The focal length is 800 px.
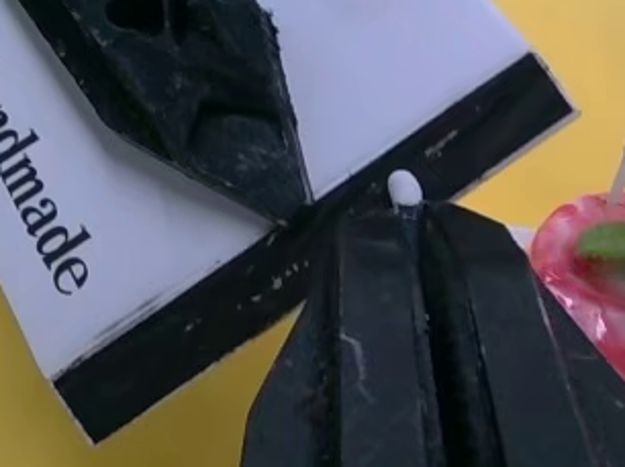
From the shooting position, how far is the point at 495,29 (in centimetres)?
11.7

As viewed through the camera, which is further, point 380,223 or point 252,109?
point 252,109

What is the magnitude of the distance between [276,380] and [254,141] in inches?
2.01

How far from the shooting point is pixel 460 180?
0.382 feet

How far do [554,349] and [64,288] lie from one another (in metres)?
0.076

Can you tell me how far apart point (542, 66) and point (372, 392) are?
0.069 metres

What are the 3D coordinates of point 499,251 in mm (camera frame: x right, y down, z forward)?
(19, 2, 80)

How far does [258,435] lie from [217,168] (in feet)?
0.179

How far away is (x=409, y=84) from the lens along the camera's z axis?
0.117m

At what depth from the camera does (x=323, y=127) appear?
0.381 ft

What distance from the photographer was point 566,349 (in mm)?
71

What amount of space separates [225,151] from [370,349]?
5.3cm

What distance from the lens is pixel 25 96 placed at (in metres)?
0.126

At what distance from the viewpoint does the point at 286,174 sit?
11.3 centimetres

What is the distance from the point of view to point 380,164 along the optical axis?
11.5cm

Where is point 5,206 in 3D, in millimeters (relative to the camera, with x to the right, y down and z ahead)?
(-47, -4, 124)

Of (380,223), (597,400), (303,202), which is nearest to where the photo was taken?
(597,400)

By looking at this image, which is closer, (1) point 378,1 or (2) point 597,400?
(2) point 597,400

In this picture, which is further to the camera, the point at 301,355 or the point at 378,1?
the point at 378,1

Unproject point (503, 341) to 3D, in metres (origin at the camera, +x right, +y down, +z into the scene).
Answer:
(0.016, 0.009, 0.069)

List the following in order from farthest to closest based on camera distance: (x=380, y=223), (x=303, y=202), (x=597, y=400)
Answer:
(x=303, y=202), (x=380, y=223), (x=597, y=400)

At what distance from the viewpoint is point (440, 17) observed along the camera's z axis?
11.9 cm

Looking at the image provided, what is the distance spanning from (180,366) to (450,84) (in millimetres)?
56
